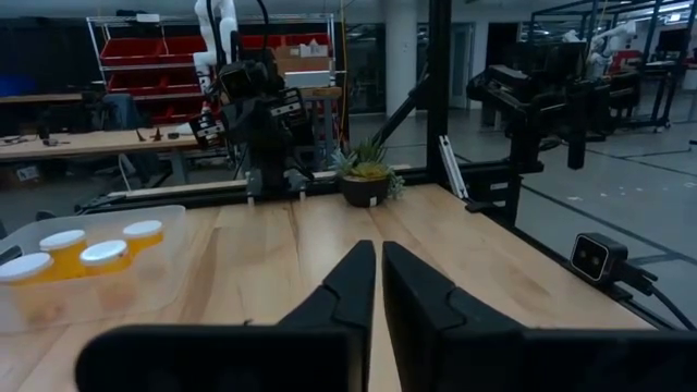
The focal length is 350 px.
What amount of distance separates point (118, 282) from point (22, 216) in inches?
137.13

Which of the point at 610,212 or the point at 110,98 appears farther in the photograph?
the point at 110,98

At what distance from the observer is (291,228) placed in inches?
23.81

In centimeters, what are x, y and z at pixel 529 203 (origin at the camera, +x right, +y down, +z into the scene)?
(146.9, 2.9, 288.1)

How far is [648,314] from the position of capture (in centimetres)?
36.0

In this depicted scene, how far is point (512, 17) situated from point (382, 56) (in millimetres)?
1798

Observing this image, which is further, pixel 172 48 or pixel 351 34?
pixel 351 34

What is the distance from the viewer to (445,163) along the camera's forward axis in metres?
0.758

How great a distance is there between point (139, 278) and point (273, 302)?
149 mm

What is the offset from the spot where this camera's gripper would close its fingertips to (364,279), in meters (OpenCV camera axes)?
(-0.007, -0.001, -0.031)

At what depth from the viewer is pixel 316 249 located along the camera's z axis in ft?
1.733

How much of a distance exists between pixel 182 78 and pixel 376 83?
2.457 metres

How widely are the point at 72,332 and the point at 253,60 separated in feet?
1.381

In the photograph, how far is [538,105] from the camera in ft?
2.424

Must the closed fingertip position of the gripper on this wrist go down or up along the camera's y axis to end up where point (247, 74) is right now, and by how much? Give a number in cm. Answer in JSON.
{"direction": "up", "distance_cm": 21.0}

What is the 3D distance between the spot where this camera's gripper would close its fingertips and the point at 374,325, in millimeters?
282

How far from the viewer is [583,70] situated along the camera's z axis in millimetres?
681

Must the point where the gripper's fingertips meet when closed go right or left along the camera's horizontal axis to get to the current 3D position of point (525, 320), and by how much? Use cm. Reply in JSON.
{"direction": "right", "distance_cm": 17.2}

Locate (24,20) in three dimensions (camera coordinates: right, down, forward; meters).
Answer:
(-3.401, -1.870, 3.652)

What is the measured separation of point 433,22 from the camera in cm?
69.9

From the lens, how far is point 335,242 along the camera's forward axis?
21.62 inches

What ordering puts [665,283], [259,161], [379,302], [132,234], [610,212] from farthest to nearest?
[610,212], [665,283], [259,161], [132,234], [379,302]

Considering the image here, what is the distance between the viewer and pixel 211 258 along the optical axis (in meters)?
0.514

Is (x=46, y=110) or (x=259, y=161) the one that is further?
(x=46, y=110)

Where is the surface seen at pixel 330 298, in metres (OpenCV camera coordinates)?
(-0.004, 0.019, 0.069)

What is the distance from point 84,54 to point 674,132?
25.428 ft

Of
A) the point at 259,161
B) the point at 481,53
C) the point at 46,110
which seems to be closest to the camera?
the point at 259,161
